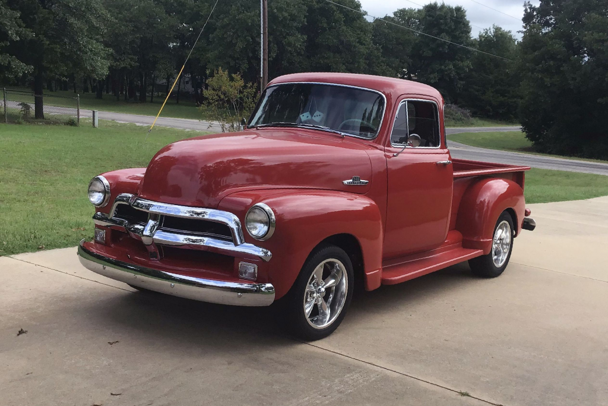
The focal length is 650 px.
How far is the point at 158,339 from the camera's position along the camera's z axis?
454 cm

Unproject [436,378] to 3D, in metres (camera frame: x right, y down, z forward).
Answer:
(0.85, 1.12, 4.16)

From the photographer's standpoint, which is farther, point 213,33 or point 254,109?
point 213,33

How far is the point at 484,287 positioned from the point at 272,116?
2.80 meters

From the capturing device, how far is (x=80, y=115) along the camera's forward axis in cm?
3403

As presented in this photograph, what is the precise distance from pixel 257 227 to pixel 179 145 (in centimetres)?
105

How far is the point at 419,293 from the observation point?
247 inches

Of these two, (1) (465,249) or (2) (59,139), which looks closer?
(1) (465,249)

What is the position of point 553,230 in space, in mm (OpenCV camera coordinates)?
(3830, 429, 10008)

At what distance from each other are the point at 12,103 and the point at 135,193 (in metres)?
28.5

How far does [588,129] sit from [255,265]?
41.1 metres

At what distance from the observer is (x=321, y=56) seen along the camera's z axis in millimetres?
57469

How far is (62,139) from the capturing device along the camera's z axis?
20344 mm

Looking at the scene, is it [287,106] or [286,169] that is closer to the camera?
[286,169]

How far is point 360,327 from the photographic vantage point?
5.11 metres

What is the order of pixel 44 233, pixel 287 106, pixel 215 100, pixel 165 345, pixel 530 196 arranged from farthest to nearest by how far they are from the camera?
pixel 215 100 → pixel 530 196 → pixel 44 233 → pixel 287 106 → pixel 165 345

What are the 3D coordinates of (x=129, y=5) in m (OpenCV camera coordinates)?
(-16.81, -18.95, 62.56)

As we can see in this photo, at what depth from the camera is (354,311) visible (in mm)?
5527

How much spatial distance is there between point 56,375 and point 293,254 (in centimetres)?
161

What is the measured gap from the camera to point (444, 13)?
76.8 m

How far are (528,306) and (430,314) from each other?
105 centimetres

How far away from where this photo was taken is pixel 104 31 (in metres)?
30.6

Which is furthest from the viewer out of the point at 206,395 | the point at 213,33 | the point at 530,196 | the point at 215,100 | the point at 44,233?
the point at 213,33
